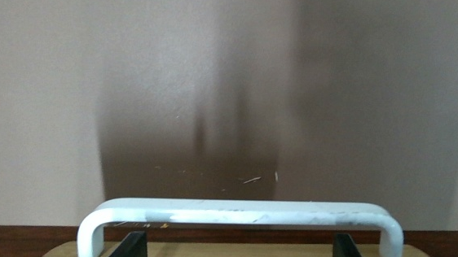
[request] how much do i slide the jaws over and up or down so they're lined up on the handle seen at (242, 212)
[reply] right 0.1 centimeters; up 1.7 centimeters
